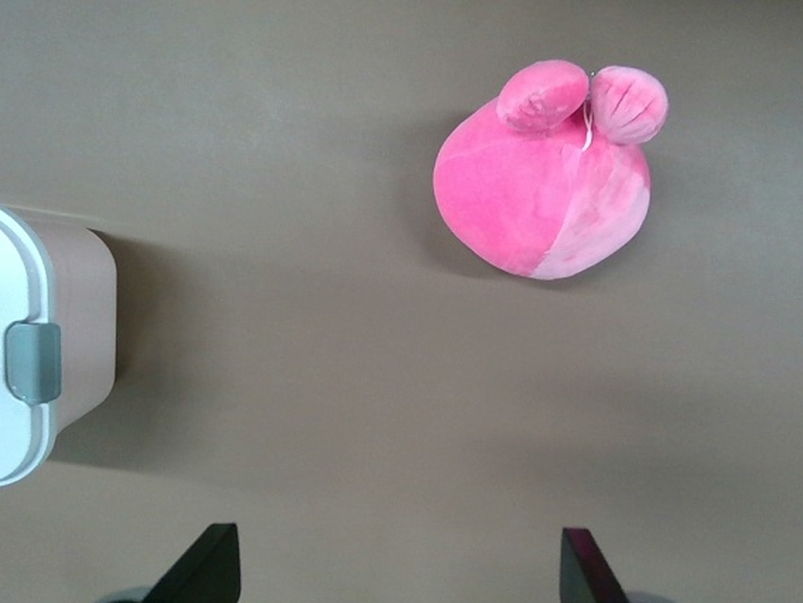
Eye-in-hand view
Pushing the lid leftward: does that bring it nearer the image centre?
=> no
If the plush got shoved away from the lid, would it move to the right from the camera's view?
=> yes
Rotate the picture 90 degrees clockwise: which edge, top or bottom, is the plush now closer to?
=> bottom
